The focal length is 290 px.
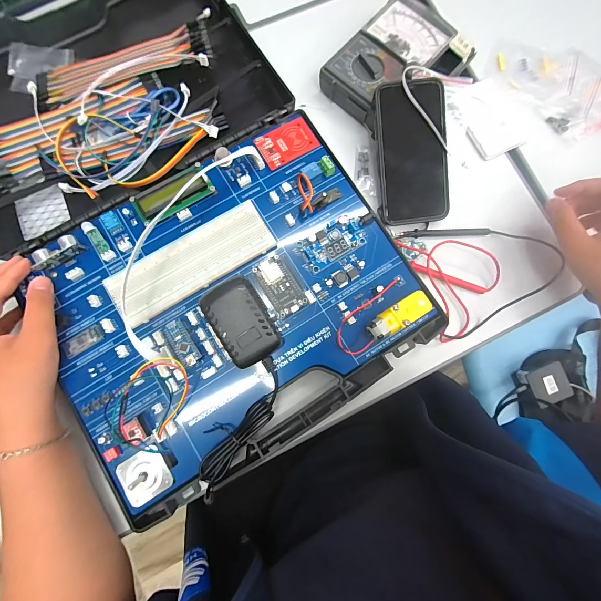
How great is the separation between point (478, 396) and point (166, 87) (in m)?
0.736

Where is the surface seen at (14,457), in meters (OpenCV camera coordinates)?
(-0.235, 0.129, 0.240)

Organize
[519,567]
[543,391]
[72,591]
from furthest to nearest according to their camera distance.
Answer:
[543,391] → [72,591] → [519,567]

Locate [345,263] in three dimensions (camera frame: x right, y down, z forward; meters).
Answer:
(0.047, -0.038, 0.304)

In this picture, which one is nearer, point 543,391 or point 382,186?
point 382,186

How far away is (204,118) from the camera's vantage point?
1.103 ft

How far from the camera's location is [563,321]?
610 millimetres

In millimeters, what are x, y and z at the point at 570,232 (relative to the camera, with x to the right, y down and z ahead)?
(268, -67, 290)

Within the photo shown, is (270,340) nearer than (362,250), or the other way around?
(270,340)

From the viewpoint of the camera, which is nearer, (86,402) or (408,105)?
(86,402)

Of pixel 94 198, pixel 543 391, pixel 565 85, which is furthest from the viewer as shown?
pixel 543 391

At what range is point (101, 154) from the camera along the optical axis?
324mm

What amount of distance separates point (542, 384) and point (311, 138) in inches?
24.30

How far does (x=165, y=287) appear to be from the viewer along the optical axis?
284mm

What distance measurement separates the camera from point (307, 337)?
0.965ft

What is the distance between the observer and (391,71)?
0.341 metres

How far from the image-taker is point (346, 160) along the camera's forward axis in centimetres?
36.3

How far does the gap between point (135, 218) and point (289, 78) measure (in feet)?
0.861

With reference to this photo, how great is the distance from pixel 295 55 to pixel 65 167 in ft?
1.009

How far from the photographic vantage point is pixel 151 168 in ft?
1.086

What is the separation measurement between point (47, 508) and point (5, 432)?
0.072m

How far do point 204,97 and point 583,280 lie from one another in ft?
1.504

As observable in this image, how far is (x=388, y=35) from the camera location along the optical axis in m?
0.348
